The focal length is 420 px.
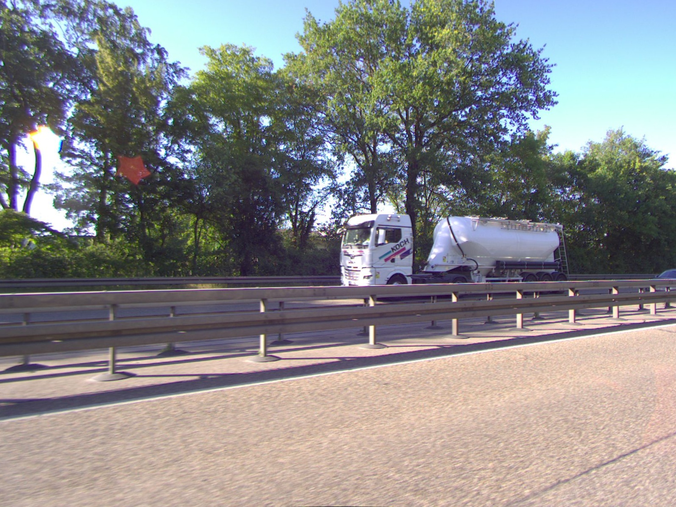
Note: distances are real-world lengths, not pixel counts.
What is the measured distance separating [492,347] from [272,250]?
1882 centimetres

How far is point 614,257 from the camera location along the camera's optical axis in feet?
132

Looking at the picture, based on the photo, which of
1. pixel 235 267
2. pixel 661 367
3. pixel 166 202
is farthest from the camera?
pixel 166 202

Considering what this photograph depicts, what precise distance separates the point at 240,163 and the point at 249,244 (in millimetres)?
4212

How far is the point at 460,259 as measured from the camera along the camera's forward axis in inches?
796

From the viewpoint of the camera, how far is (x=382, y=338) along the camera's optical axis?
7.92 meters

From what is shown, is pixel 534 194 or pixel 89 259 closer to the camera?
pixel 89 259

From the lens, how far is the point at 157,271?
21344 mm

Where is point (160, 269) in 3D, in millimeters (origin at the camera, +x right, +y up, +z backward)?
(-9112, -813, -21397)

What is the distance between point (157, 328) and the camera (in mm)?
5281

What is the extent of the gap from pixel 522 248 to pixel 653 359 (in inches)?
634

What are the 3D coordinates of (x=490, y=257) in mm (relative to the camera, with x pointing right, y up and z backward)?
(7635, -202, -20736)

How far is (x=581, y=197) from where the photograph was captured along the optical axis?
127 feet

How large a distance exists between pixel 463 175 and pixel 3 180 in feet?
89.5

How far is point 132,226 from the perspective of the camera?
2069cm

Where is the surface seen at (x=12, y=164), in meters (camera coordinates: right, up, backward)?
(-18.57, 4.88, -23.93)

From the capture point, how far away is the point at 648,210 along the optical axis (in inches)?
1574

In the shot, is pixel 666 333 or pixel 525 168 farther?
pixel 525 168

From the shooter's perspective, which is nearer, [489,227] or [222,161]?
[489,227]

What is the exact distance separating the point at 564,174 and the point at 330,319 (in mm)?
39141

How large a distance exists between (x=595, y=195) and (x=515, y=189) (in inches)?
315

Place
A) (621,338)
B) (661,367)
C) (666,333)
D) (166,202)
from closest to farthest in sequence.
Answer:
(661,367)
(621,338)
(666,333)
(166,202)

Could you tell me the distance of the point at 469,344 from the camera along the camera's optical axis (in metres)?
7.00
